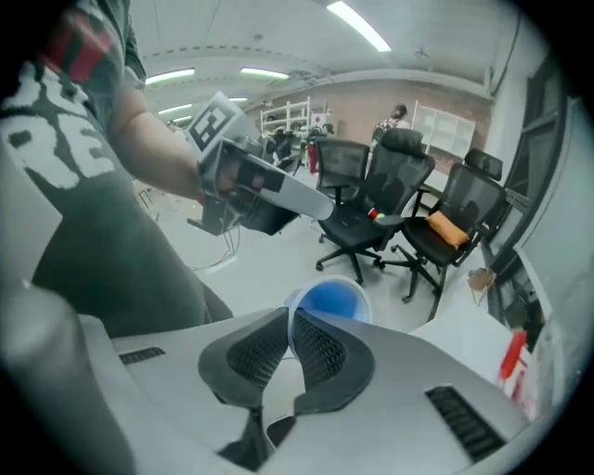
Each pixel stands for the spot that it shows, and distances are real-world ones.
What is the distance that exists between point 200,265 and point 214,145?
1.40 metres

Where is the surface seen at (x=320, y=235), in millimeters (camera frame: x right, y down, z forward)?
(279, -42, 1529)

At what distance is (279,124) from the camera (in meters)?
3.73

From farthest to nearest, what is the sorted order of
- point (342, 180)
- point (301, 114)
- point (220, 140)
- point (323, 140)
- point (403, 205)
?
point (301, 114) > point (342, 180) > point (323, 140) > point (403, 205) > point (220, 140)

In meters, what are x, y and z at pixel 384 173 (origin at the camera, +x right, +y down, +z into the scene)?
(0.682, -0.496, 0.915)

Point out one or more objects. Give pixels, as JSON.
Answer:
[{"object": "cup", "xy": [330, 301]}]

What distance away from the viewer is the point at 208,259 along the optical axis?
1.26 metres

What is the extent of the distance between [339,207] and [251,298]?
1.00 m

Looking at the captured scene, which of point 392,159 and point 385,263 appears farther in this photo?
point 385,263

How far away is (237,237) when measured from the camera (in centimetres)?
149.6

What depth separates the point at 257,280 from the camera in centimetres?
110.0

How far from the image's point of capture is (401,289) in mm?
1010

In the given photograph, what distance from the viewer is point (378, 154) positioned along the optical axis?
0.92 m

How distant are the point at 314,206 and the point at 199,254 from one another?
156.0 cm

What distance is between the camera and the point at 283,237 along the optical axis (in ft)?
4.88

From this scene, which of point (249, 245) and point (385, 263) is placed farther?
point (249, 245)

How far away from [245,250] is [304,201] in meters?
1.33

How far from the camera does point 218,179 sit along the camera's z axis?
0.420 ft
